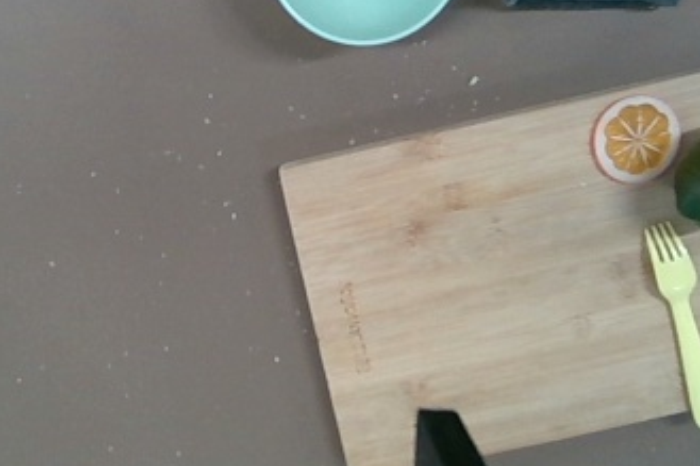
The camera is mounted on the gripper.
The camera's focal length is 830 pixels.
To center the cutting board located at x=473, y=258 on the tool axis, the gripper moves 176 millimetres to the right and 73 millimetres down.
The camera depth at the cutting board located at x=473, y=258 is 557 millimetres.
